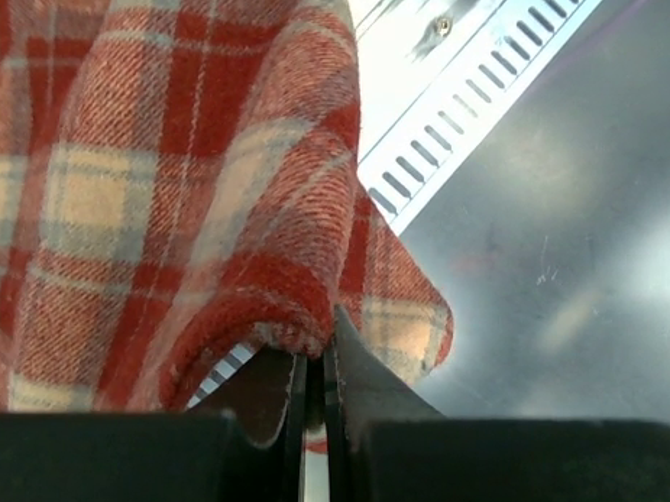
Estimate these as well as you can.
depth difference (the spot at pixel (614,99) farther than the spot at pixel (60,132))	0.10 m
